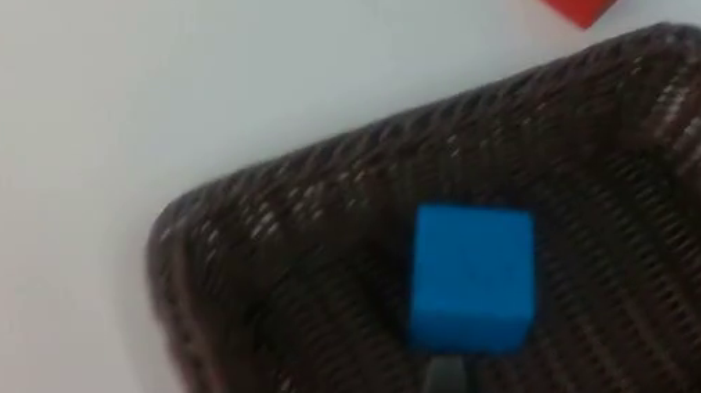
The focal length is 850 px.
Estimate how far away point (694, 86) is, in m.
0.412
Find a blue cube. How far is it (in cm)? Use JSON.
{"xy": [473, 291], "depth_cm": 34.3}
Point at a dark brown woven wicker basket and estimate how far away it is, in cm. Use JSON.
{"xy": [673, 372], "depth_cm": 39.1}
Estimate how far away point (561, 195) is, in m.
0.426
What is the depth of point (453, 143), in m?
0.385
